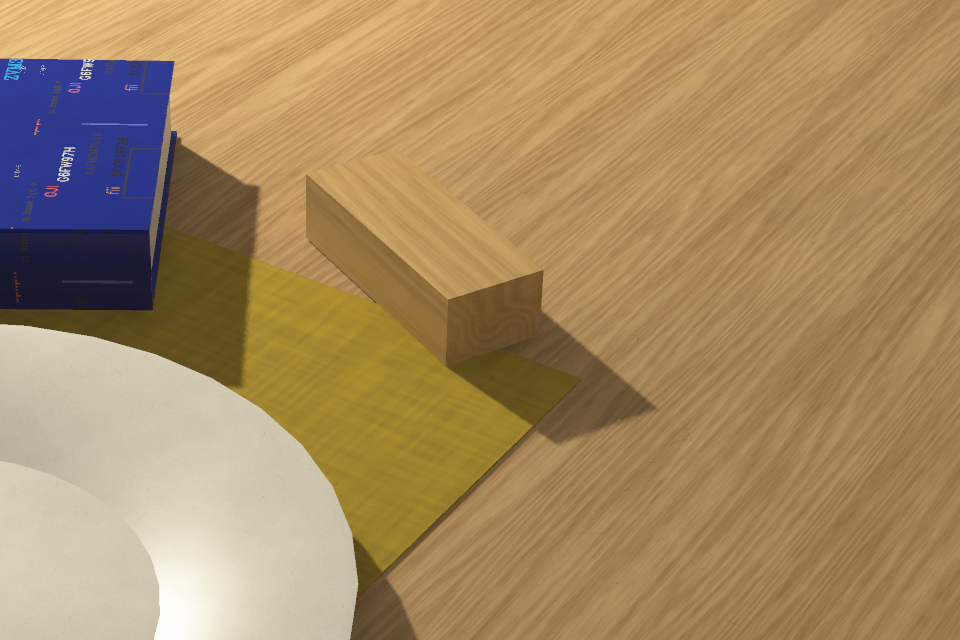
The distance between the lens and the block near (424, 256) is 72 centimetres.
For the block near (424, 256), the width is 4 centimetres.
